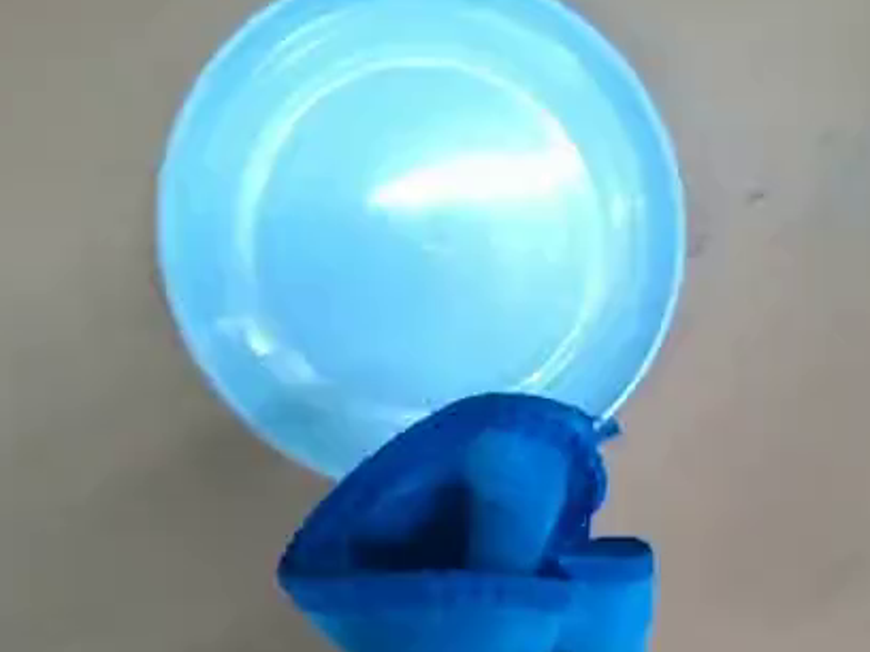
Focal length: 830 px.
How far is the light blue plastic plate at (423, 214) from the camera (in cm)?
31.1
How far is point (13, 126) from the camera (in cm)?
30.2
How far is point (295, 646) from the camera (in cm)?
37.0
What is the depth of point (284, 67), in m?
0.300
